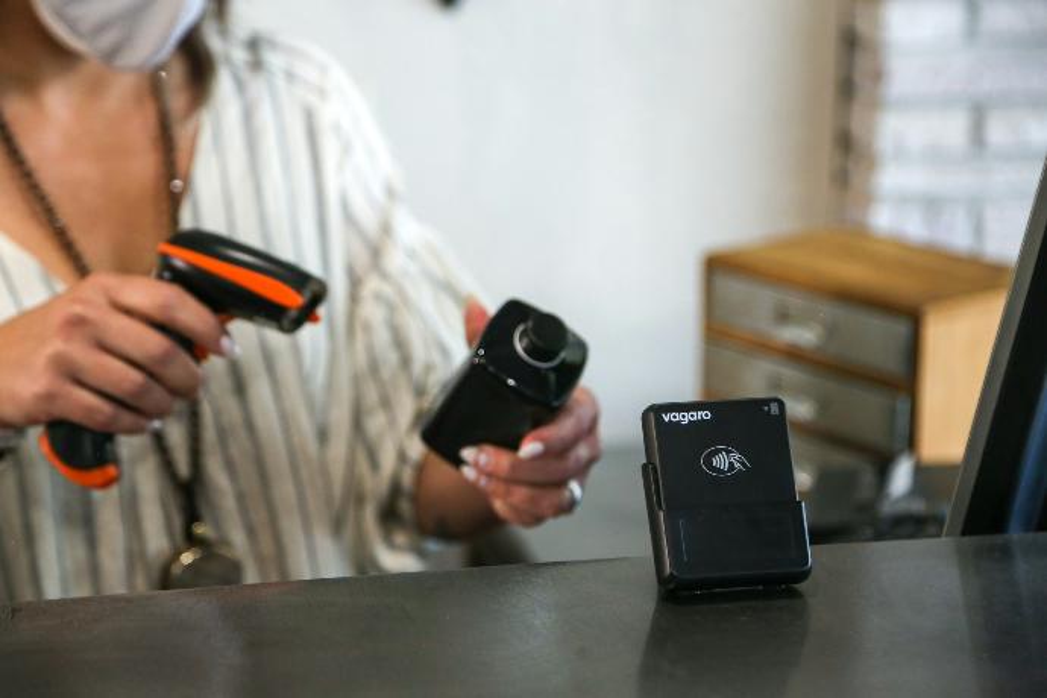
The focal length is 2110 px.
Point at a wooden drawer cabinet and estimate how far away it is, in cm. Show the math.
Location: (856, 339)
Edge pixels: (707, 308), (984, 366)
Size in pixels = √((984 − 707)² + (366 − 308)²) = 283 px
Real size ≈ 35.0 cm
Distance from the camera = focal length × real size ÷ size in pixels = 2110 × 35.0 ÷ 283 = 261.0 cm
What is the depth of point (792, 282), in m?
2.682
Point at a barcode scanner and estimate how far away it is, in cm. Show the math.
Location: (228, 298)
Edge pixels: (58, 468), (270, 255)
Size in pixels = √((270 − 58)² + (468 − 255)²) = 301 px
Real size ≈ 17.6 cm
Distance from the camera = focal length × real size ÷ size in pixels = 2110 × 17.6 ÷ 301 = 123.4 cm
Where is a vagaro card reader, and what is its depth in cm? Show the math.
Location: (723, 496)
Edge pixels: (698, 402), (745, 586)
Size in pixels = √((745 − 698)² + (586 − 402)²) = 190 px
Real size ≈ 8.1 cm
Distance from the camera = focal length × real size ÷ size in pixels = 2110 × 8.1 ÷ 190 = 90.0 cm
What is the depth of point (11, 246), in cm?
143.3
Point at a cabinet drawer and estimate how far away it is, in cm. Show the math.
Location: (814, 323)
Edge pixels: (709, 292), (912, 352)
Size in pixels = √((912 − 709)² + (352 − 292)²) = 212 px
Real size ≈ 26.6 cm
Distance from the camera = focal length × real size ÷ size in pixels = 2110 × 26.6 ÷ 212 = 264.7 cm
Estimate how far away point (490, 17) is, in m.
3.013
